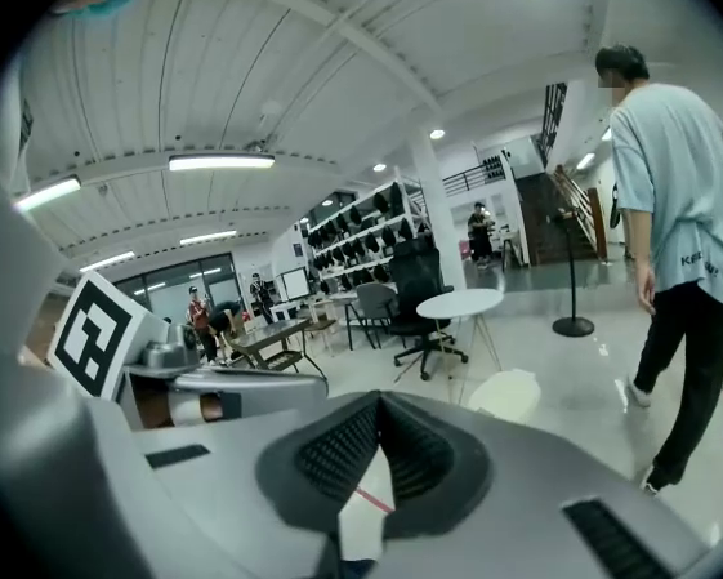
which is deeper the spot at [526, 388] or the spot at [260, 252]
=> the spot at [260, 252]
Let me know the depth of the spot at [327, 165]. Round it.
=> 9 ft
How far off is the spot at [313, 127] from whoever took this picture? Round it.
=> 7 ft
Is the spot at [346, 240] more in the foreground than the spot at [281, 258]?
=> yes
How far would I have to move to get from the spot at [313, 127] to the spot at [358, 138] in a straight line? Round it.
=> 2 ft
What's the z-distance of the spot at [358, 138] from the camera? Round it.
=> 8 ft
